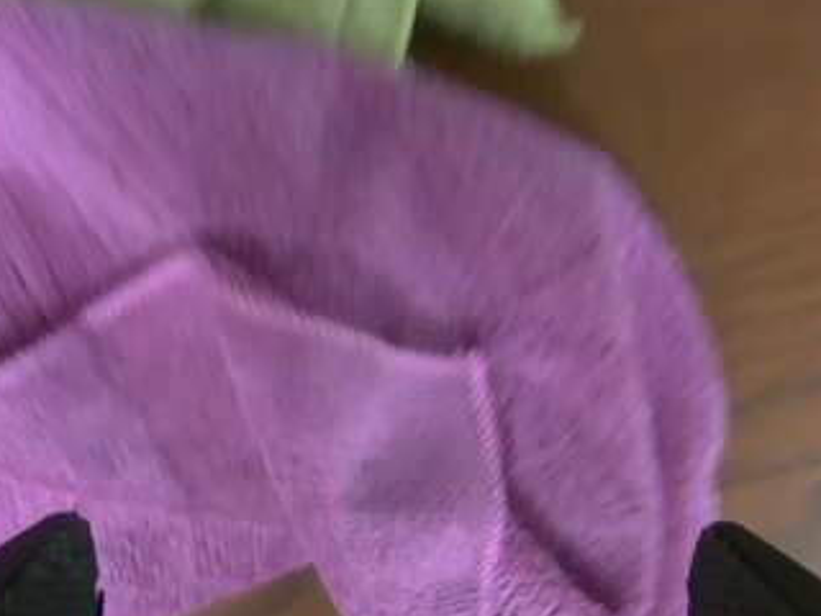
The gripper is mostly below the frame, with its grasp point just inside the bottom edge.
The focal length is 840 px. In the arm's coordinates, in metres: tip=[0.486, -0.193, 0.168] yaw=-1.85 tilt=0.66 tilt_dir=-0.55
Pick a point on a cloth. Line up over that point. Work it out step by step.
Cloth: at (203, 288)
Going straight down, the gripper lands at: (292, 510)
Error right in the image ≈ -0.025 m
Error up in the image ≈ 0.055 m
Image right, in the arm's axes = (cos(yaw), sin(yaw)) = (cos(-1.85), sin(-1.85)) = (-0.276, -0.961)
Image up, in the arm's axes = (-sin(yaw), cos(yaw)) = (0.961, -0.276)
Move = error right × image right + error up × image up = -0.025 × (-0.276, -0.961) + 0.055 × (0.961, -0.276) = (0.060, 0.009) m
Goal = tip + move = (0.486, -0.193) + (0.060, 0.009) = (0.546, -0.184) m
Length of the move = √(0.060² + 0.009²) = 0.061 m
Lined up before the move (within 0.02 m)? 0.061 ≥ 0.02, so no
